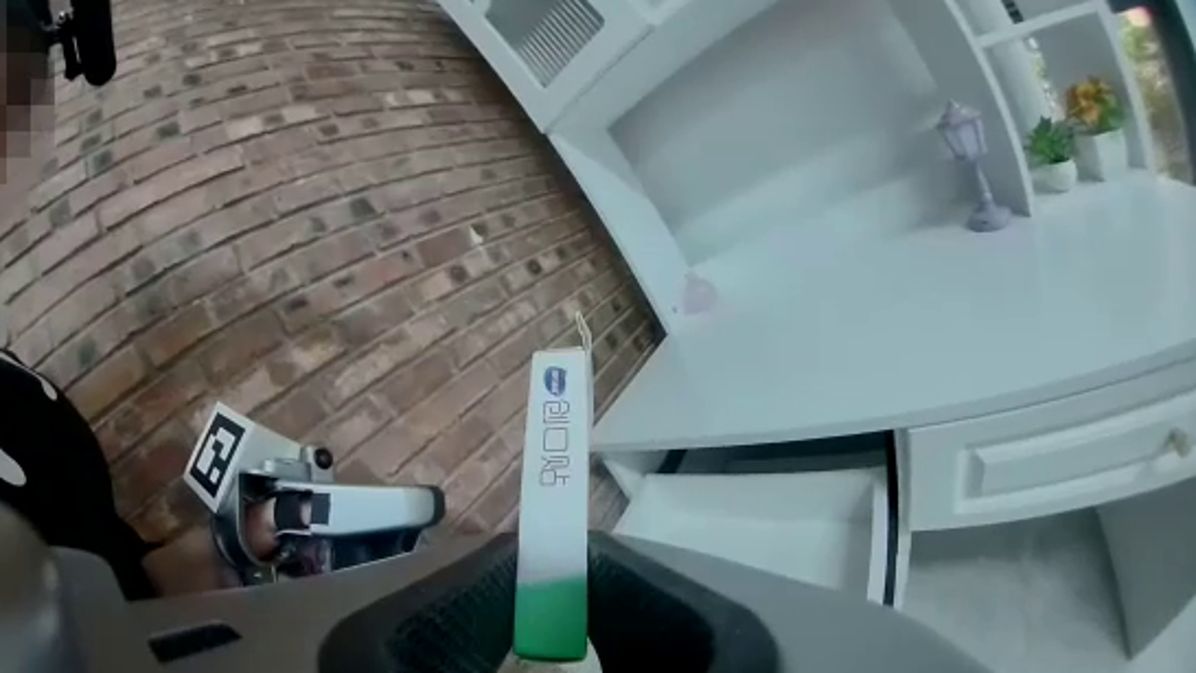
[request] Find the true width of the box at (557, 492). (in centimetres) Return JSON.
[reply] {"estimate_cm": 2.2}
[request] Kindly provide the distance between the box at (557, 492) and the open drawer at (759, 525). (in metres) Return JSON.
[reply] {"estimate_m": 0.455}
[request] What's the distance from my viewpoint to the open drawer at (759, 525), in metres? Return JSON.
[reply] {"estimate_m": 0.404}
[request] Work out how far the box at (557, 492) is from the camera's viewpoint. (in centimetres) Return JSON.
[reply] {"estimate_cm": 10.6}
